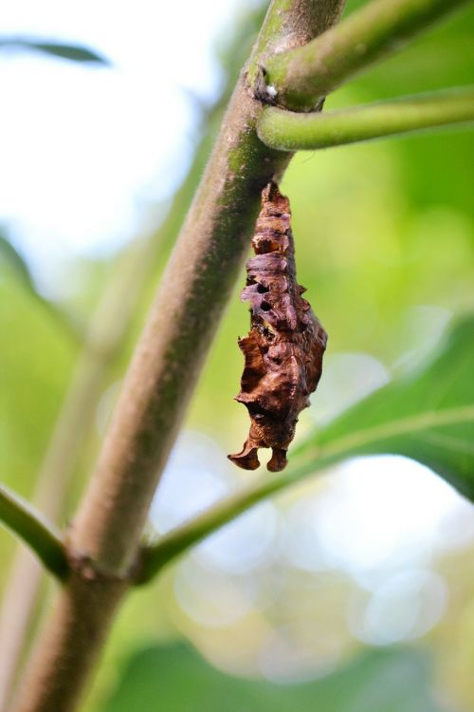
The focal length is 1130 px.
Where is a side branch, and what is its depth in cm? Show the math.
Pixel: (221, 517)
Opposite edges: (136, 578), (331, 451)
Apparent span = √((331 - 136)² + (578 - 451)²) = 233 px
True span ≈ 2.4 cm
Distance = focal length · true span / apparent span = 1130 · 2.4 / 233 = 11.6 cm
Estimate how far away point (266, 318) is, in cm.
9.1
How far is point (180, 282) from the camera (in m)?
0.100
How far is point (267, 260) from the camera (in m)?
0.092
